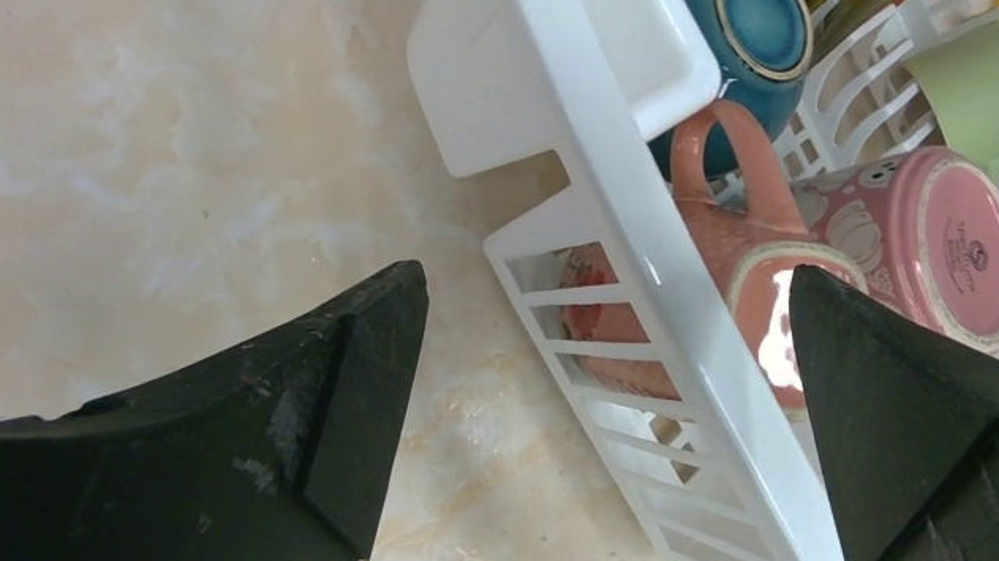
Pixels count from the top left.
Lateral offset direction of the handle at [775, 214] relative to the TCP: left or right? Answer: Right
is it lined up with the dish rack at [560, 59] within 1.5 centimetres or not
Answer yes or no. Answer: No
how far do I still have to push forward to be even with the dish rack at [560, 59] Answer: Approx. 3.9 centimetres
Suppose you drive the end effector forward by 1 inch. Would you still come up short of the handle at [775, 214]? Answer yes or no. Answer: Yes
